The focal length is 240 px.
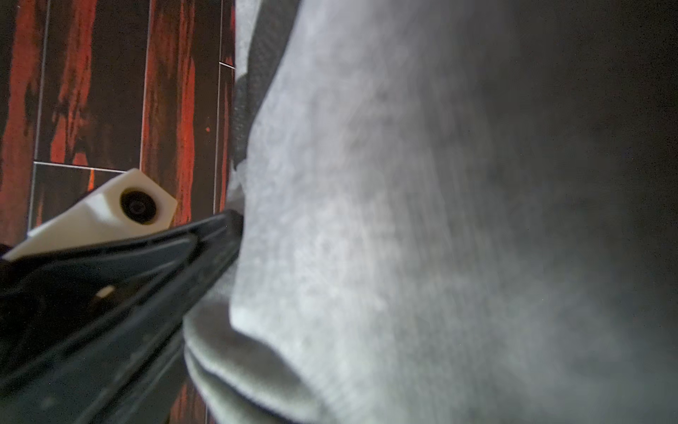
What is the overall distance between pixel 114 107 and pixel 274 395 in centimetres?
53.5

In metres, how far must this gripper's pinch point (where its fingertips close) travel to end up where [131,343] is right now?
0.067

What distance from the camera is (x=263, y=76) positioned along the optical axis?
0.062 metres

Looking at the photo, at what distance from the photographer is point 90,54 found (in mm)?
383

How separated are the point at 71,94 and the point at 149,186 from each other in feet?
1.374

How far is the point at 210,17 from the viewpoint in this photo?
0.483 m

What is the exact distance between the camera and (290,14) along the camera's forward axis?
53 millimetres

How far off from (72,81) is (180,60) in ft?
0.530

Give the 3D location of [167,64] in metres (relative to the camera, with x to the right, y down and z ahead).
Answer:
(-0.317, -0.253, 0.438)

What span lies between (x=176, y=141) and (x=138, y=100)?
80 millimetres

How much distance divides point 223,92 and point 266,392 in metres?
0.553

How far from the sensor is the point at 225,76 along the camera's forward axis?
489 millimetres

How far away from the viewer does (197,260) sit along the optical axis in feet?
0.226

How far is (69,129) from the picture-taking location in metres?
0.365

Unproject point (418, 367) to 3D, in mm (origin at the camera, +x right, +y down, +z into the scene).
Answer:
(15, 28, 45)

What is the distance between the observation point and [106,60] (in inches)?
15.50

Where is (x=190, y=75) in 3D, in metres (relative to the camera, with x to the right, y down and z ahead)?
(-0.285, -0.243, 0.456)

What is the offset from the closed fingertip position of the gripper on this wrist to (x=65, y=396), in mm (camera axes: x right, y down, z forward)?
(-62, -12, -42)

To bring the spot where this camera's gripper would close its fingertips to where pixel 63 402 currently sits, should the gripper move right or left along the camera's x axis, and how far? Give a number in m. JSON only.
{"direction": "left", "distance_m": 0.062}

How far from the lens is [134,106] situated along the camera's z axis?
1.344 ft

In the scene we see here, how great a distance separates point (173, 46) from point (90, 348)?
0.562 meters
